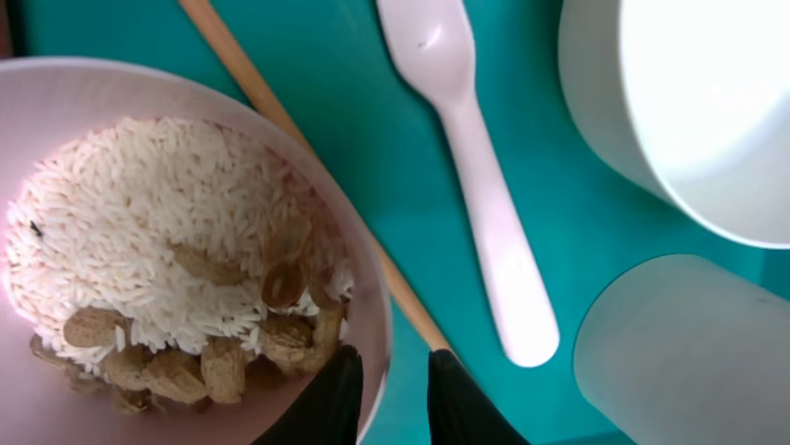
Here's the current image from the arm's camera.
Report the distance the white plastic fork at (426, 25) lies ahead of the fingertips along the gripper's heading. (in inches) No need to be exact. 3
gripper has to go right for the white plastic fork at (426, 25)? yes
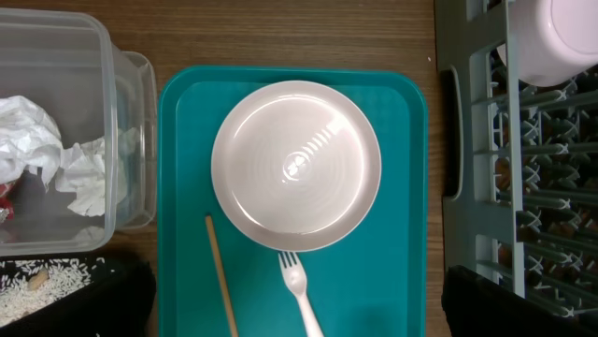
Report the distance the fork at (291, 267) lies ahead of the fingertips along the gripper's heading. (in inches) No need to be exact. 8
gripper has to go right for the thin wooden stick at (208, 216)? no
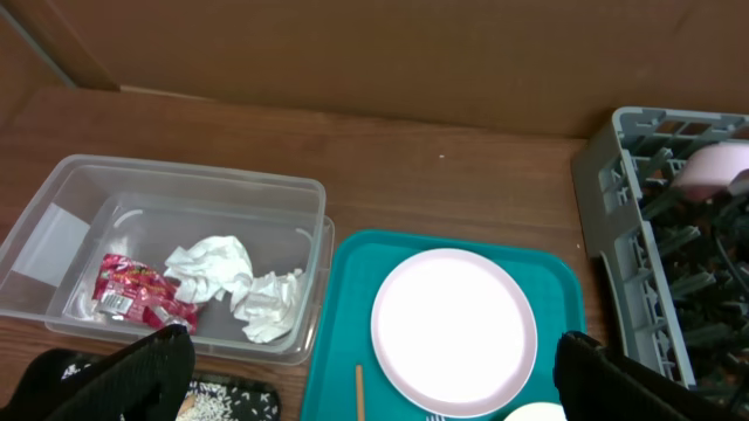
Report the distance the thin wooden stick at (359, 370) lies ahead of the fingertips along the gripper's heading. (in inches) No need to be exact. 9
gripper has to go right for the thin wooden stick at (359, 370)? no
